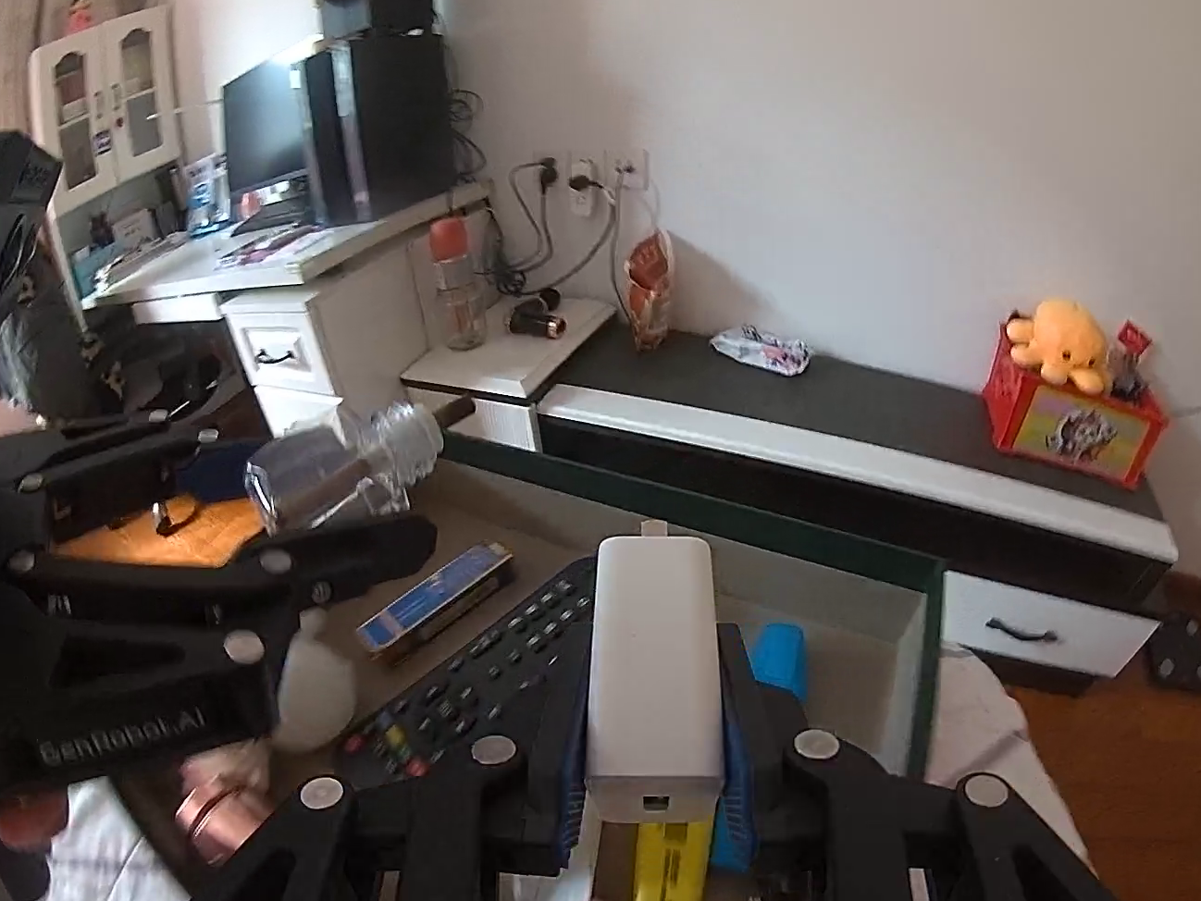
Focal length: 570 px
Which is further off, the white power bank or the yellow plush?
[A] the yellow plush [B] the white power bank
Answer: [A]
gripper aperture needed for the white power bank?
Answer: 2.2 centimeters
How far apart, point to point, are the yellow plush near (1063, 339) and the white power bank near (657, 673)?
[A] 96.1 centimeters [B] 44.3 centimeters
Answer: [A]
